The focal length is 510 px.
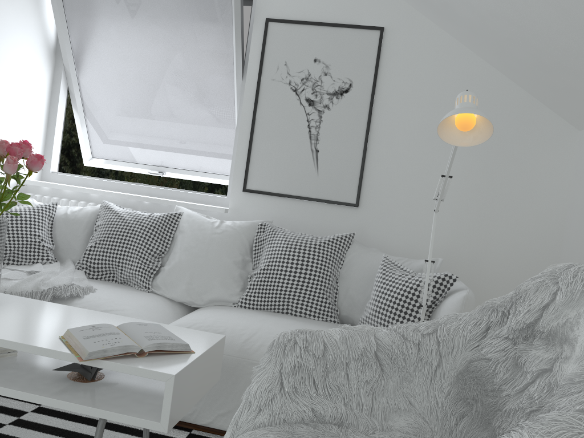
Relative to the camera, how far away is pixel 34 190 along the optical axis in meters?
3.40

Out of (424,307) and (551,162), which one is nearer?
(424,307)

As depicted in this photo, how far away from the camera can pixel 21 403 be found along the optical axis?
7.10 feet

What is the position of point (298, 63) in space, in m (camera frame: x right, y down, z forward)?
(0.04, -0.94, 3.07)

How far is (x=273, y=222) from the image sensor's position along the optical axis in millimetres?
3115

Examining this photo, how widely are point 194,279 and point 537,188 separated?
1959mm

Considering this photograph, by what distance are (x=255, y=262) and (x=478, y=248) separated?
1.29 m

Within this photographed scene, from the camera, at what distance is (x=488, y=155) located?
2.89 metres

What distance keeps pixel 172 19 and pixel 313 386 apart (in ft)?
8.84

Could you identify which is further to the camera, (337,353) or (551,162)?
(551,162)

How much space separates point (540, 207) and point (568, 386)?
80.7 inches

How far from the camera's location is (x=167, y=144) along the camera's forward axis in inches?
145

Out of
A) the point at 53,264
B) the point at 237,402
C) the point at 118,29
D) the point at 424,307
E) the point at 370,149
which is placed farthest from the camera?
the point at 118,29

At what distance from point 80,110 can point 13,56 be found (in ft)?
2.03

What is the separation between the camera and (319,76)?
305cm

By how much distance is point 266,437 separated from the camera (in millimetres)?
1176

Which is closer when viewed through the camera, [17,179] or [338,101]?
[17,179]

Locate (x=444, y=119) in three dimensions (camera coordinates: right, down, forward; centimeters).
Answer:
(40, -26, 134)

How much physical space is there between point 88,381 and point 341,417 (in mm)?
816

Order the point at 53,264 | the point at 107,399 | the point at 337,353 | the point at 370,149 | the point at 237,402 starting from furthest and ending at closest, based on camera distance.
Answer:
the point at 370,149 → the point at 53,264 → the point at 237,402 → the point at 107,399 → the point at 337,353

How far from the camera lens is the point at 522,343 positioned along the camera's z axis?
4.04ft

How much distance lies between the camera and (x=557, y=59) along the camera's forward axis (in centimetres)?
230

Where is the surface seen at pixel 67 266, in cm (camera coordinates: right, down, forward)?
(-121, 25, 273)
